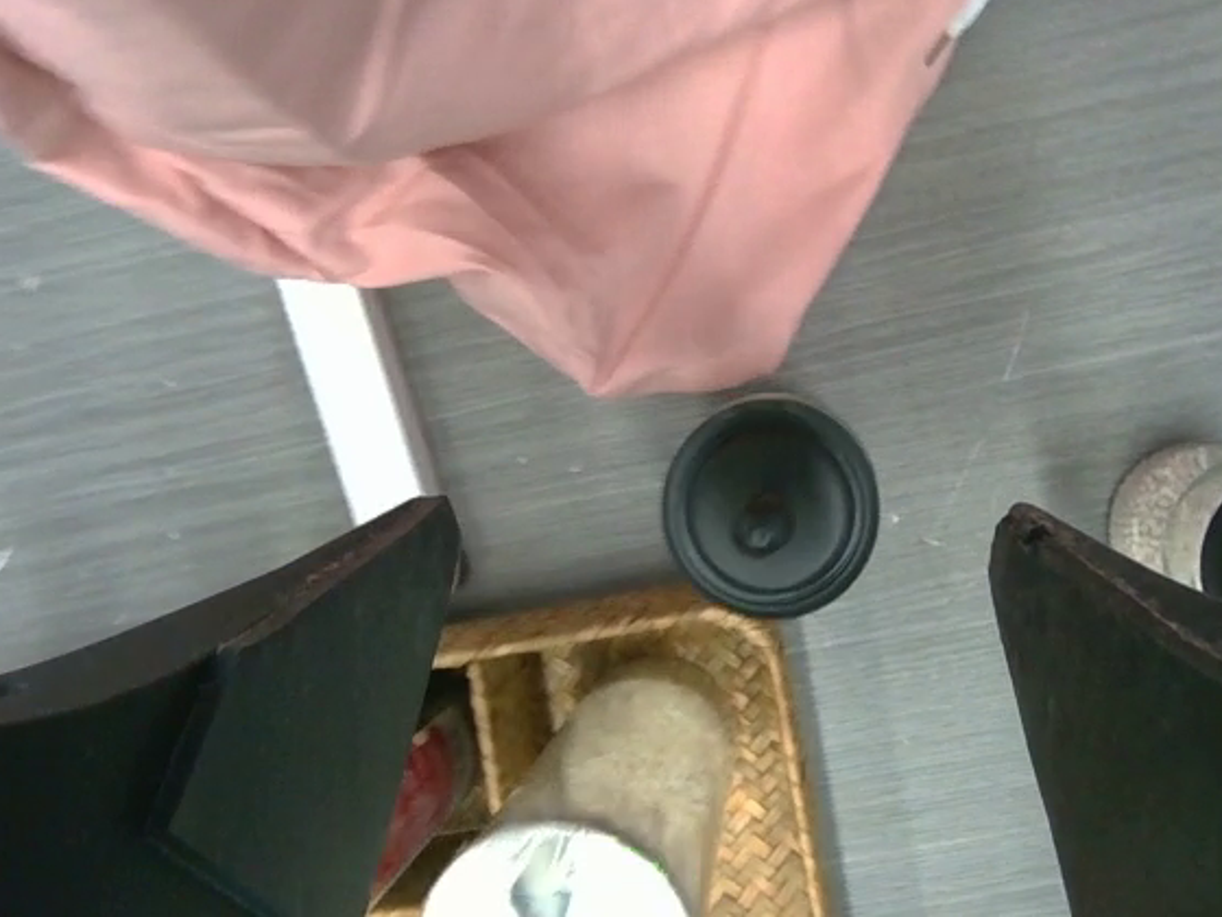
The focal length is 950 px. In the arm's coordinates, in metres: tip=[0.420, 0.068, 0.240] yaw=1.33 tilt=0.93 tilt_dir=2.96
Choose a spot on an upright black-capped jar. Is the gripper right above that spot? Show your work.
Upright black-capped jar: at (771, 505)
Spot straight below the gripper: (756, 491)
Offset right in the picture ≈ 0.005 m
Offset up in the picture ≈ -0.003 m
Picture right, in the arm's axes = (cos(yaw), sin(yaw)) = (cos(1.33), sin(1.33)) = (0.238, 0.971)
Picture up, in the arm's axes = (-sin(yaw), cos(yaw)) = (-0.971, 0.238)
Move = offset right · picture right + offset up · picture up = 0.005 · (0.238, 0.971) + (-0.003) · (-0.971, 0.238) = (0.004, 0.004) m
Target = tip + move = (0.420, 0.068) + (0.004, 0.004) = (0.424, 0.072) m
Distance to move = √(0.004² + 0.004²) = 0.006 m
Lined up (within 0.02 m)? 0.006 < 0.02, so yes
